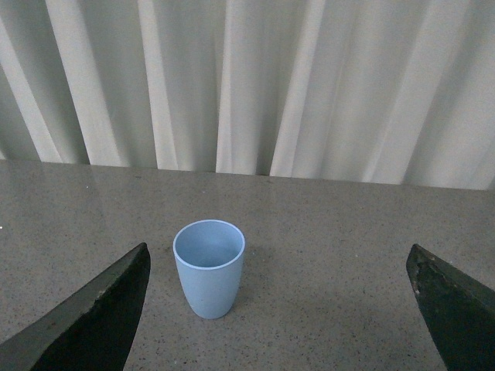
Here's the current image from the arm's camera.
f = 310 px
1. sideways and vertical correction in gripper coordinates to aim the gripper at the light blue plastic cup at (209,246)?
Left: 5.6 cm and down: 18.8 cm.
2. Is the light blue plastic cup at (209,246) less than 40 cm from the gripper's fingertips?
Yes.
